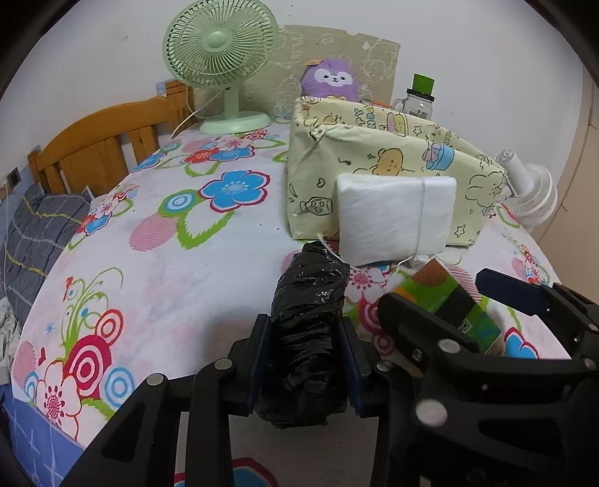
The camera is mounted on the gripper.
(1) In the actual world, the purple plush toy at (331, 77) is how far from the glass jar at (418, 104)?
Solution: 0.217 m.
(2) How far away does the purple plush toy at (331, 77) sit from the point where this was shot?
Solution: 0.408 m.
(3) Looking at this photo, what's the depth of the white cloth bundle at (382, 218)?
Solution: 0.143 m.
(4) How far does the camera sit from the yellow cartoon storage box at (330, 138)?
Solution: 0.123 m.
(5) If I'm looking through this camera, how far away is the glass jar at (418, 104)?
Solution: 0.405 m.
